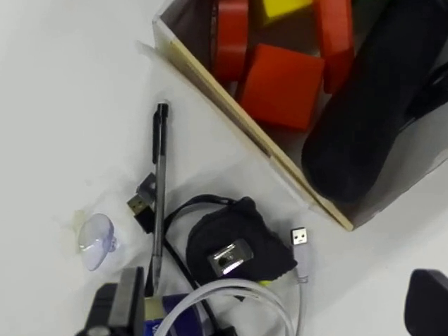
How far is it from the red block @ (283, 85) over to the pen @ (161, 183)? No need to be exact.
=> Approx. 12 cm.
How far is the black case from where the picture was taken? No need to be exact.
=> Approx. 30 cm.
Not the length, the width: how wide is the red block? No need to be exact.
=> Approx. 5 cm.
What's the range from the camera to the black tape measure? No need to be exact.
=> Approx. 37 cm.
